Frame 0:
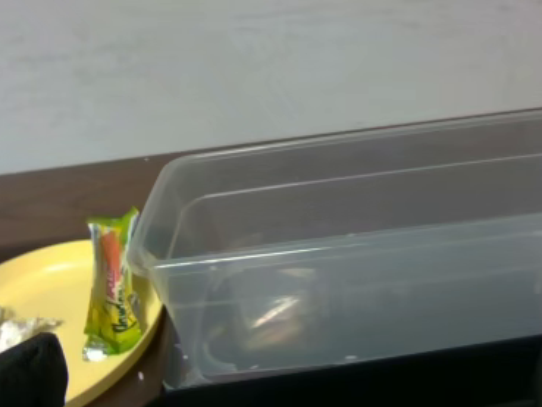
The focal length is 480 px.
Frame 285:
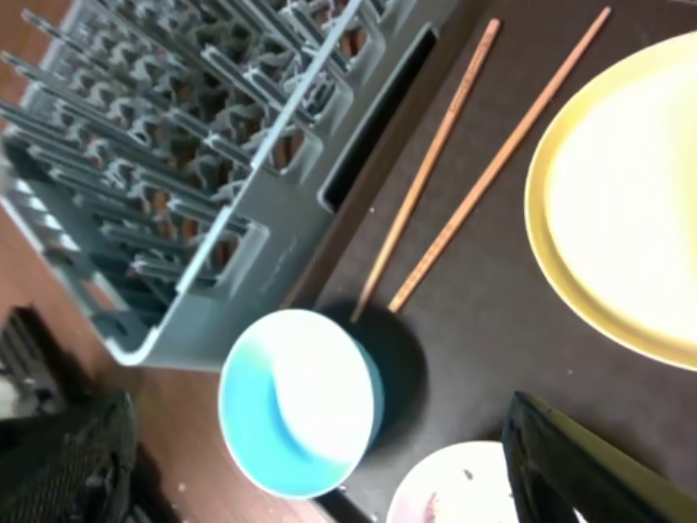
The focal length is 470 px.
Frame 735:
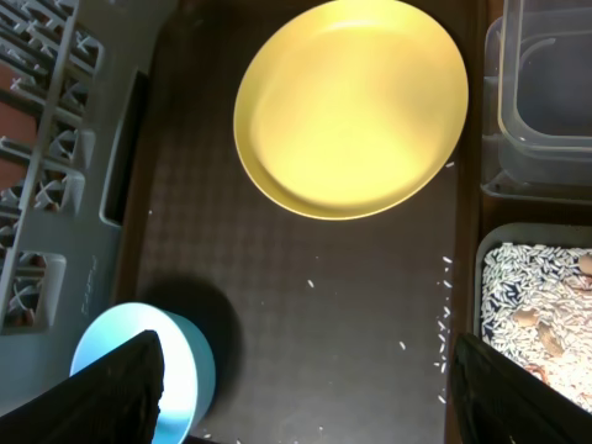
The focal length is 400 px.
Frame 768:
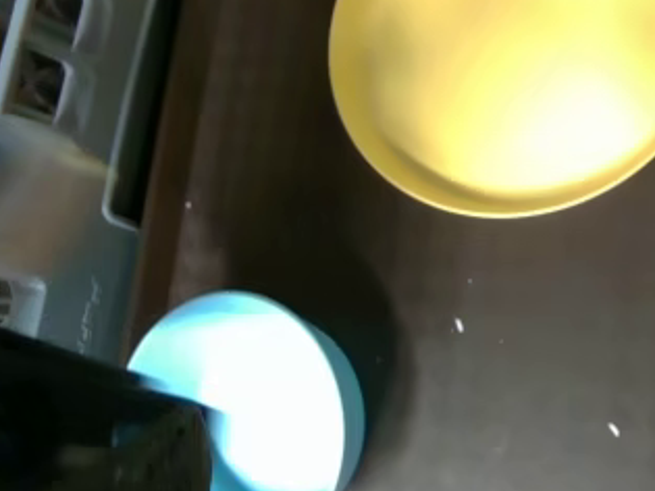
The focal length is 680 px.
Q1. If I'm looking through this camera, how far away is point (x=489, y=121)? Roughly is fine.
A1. 31 centimetres

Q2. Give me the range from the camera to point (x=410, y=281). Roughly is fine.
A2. 33 centimetres

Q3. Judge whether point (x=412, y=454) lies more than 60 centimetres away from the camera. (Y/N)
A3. N

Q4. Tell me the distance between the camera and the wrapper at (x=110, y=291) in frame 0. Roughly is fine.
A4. 36 centimetres

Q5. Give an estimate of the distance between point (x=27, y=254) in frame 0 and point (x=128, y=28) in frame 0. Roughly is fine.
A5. 29 centimetres

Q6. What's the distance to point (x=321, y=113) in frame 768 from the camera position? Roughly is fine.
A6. 36 centimetres

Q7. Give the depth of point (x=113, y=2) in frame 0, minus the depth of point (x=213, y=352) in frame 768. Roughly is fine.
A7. 21 centimetres

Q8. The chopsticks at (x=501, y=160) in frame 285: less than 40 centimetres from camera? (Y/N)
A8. Y

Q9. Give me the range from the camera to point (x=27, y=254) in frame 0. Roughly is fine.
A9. 42 centimetres

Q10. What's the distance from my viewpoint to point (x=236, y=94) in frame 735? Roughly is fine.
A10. 37 centimetres

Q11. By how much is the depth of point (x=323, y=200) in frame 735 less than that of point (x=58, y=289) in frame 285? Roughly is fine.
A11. 20 centimetres

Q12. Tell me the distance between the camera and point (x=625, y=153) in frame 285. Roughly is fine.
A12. 29 centimetres

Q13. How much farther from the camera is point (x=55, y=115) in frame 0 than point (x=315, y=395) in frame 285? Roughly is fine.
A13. 26 centimetres

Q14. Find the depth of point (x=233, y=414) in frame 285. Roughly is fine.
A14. 34 centimetres

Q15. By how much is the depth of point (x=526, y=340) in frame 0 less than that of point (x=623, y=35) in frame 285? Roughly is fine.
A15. 6 centimetres

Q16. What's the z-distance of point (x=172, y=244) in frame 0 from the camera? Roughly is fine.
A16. 31 centimetres

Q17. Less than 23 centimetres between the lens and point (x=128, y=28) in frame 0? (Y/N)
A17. N

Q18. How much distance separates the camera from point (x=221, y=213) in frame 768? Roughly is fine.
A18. 38 centimetres

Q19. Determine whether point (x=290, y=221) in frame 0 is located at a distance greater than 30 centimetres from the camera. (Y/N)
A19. Y

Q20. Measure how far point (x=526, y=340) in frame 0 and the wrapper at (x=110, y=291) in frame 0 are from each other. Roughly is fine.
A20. 28 centimetres

